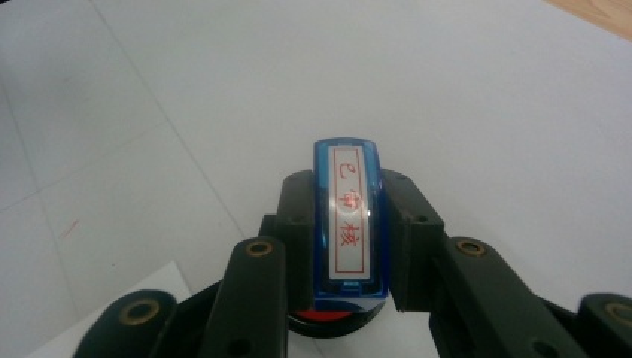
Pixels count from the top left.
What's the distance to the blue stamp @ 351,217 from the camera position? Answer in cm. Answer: Roughly 8.9 cm.
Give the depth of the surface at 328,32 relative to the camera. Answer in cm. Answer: Roughly 26.3 cm.
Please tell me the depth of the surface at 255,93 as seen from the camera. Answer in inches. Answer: Roughly 9.3 in.
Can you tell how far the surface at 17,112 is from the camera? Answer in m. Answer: Roughly 0.243 m.
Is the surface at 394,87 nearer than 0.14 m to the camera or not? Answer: No.
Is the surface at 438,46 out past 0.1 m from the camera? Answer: Yes.
